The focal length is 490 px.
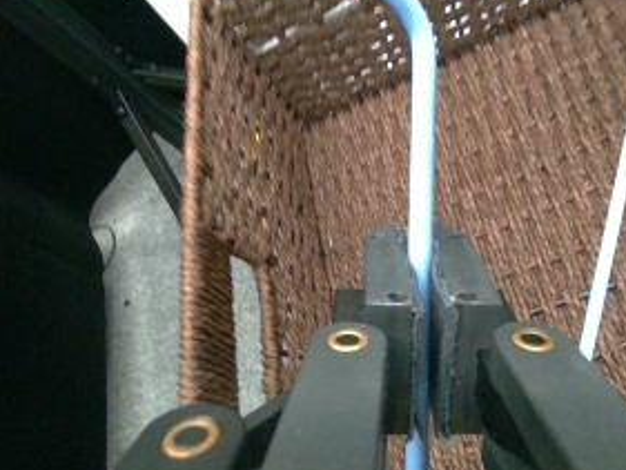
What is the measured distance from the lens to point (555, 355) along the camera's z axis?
2.53 inches

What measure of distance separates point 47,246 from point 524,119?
120.8 centimetres

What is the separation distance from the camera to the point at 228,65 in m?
0.27

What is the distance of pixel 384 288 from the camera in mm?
83

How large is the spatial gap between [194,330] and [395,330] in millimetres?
111

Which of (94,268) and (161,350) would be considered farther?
(94,268)

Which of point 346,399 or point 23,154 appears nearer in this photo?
point 346,399

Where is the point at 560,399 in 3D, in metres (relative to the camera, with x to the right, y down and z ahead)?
(0.030, 0.020, 0.056)

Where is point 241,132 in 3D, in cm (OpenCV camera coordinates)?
(-3.6, -5.3, 25.7)

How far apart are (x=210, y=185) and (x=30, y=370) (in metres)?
1.04

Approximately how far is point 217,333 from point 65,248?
121.2cm

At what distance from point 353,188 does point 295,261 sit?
75 mm

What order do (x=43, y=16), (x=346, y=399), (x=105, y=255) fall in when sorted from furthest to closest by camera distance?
(x=105, y=255), (x=43, y=16), (x=346, y=399)

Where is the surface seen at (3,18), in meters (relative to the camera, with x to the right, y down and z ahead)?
(-0.627, -0.442, 1.055)

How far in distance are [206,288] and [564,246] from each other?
171mm

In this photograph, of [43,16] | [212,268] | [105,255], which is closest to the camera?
[212,268]

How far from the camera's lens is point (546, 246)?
0.765 ft

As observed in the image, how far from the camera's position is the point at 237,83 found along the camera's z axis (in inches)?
10.76

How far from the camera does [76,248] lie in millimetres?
1288

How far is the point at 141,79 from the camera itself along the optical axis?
124.0cm

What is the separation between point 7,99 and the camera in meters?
1.11

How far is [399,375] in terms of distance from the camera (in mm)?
80
